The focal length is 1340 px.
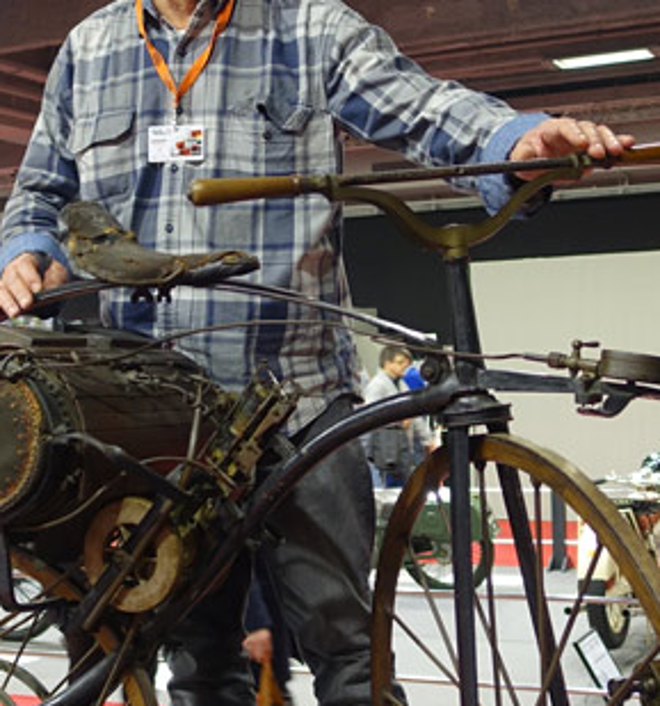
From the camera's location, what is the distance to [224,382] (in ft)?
6.65

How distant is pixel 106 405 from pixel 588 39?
956 centimetres

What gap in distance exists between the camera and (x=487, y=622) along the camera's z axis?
63.1 inches

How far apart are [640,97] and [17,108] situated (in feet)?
17.9

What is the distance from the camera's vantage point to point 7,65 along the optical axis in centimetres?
1012

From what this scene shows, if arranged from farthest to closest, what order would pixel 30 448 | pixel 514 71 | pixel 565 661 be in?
pixel 514 71 > pixel 565 661 > pixel 30 448

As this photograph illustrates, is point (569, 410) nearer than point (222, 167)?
No

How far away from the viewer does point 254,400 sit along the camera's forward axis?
5.92ft

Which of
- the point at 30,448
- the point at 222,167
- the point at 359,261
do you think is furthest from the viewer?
the point at 359,261

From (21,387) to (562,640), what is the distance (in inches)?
28.6

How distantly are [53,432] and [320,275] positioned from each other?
58 cm

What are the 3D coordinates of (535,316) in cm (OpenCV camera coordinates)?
(195, -34, 1287)

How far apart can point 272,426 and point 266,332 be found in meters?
0.27

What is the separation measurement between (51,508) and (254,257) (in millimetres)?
477

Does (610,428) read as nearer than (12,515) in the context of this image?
No

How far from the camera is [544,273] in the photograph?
42.1ft

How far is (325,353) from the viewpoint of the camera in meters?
2.05

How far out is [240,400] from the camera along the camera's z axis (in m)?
1.81

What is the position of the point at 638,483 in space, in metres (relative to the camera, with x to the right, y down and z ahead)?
(1.43, 0.61, 6.27)

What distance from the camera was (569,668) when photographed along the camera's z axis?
19.1 ft

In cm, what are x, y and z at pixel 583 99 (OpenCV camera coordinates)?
(227, -227, 1222)

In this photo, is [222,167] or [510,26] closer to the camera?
[222,167]

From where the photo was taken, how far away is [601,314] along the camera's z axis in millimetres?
12656
